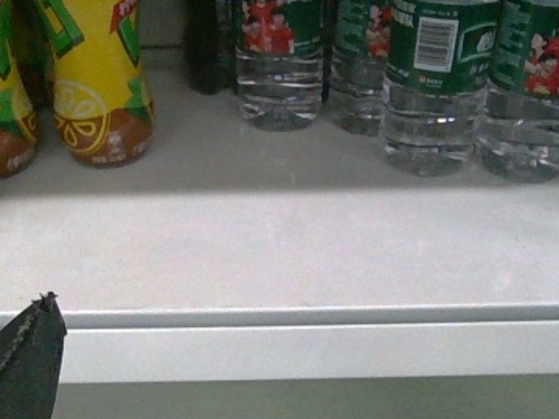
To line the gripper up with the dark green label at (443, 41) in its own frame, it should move 9.9 centimeters right and 4.1 centimeters down.
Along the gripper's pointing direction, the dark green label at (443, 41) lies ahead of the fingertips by 27.6 centimeters.
